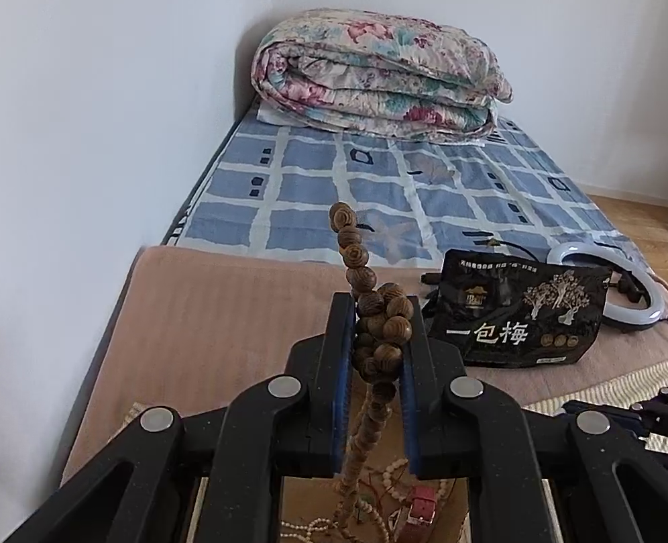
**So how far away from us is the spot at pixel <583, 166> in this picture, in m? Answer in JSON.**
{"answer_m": 1.708}

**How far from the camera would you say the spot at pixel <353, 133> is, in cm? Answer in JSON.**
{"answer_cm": 110.8}

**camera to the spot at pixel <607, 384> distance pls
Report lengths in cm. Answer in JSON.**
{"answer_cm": 47.0}

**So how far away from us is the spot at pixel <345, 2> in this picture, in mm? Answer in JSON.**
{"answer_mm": 1286}

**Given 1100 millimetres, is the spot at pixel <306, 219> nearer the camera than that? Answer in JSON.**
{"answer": true}

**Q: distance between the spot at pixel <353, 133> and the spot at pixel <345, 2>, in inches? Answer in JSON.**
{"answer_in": 24.5}

